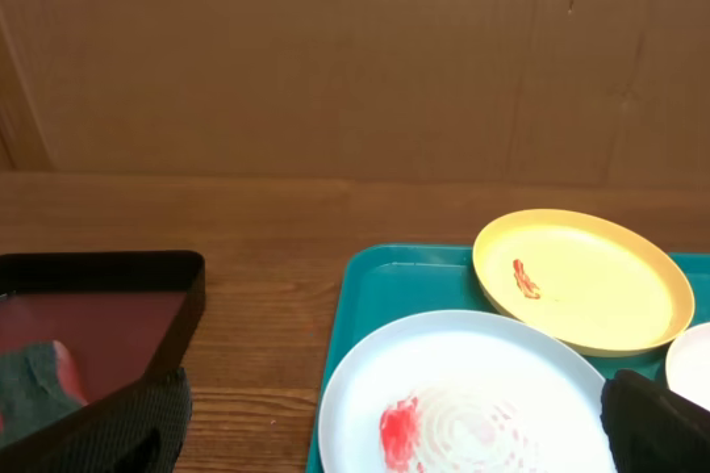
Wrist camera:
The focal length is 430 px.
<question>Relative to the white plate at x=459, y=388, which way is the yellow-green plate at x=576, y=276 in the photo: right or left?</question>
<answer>right</answer>
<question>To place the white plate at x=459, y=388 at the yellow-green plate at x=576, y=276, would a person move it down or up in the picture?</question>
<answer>up</answer>
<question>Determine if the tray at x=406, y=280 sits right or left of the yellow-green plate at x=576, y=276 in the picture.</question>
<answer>left</answer>
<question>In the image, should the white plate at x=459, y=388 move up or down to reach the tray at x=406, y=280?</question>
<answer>up</answer>
